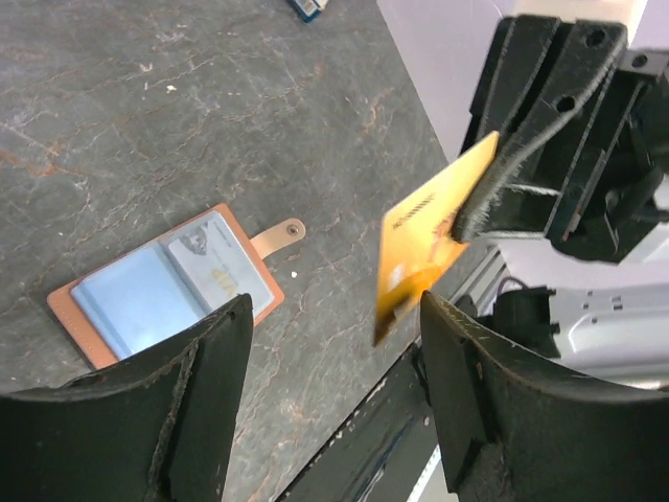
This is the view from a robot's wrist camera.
(1) I want the one farther from the camera, the surface at (268, 62) or the surface at (25, 160). Reply in plain English.
Solution: I'd go with the surface at (268, 62).
(2) How long would a straight line from the surface at (397, 27) to the surface at (493, 235) be? A rough figure will do. Reply in plain English.
Solution: Roughly 701mm.
(3) Quick one: depth of the surface at (633, 221)? A rough figure will do. Reply in plain English.
Solution: Somewhere near 292mm.
(4) So how far away from us is the surface at (397, 27) in this picture? A rough figure will do. Reply in plain English.
Solution: 750mm.
(5) What's the distance from my viewpoint to the surface at (561, 87)? A rough figure will do. Reply in plain English.
Solution: 180mm from the camera.
